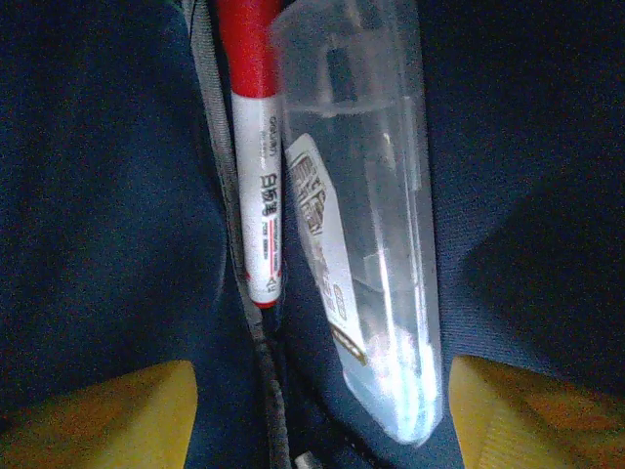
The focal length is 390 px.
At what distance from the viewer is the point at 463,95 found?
0.089m

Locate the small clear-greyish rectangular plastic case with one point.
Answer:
(366, 195)

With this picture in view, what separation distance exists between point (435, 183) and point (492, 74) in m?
0.029

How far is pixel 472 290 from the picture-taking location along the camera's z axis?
0.106 meters

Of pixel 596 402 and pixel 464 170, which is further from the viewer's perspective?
pixel 464 170

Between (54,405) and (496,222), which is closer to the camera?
(54,405)

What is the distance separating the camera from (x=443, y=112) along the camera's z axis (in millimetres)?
93

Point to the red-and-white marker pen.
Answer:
(259, 195)

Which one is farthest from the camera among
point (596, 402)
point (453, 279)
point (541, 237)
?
point (453, 279)

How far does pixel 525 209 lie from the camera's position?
88 millimetres

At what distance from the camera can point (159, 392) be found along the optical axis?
0.248ft

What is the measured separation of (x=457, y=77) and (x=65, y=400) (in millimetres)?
106

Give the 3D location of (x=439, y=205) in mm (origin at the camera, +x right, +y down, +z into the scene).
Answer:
(34, -9, 103)

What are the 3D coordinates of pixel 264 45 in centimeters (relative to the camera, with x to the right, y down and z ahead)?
(-1.3, -5.4, 10.7)

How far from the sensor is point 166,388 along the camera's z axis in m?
0.078

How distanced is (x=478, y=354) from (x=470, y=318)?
1.2 cm

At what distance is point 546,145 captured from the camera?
0.080 metres

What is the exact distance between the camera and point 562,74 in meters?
0.074
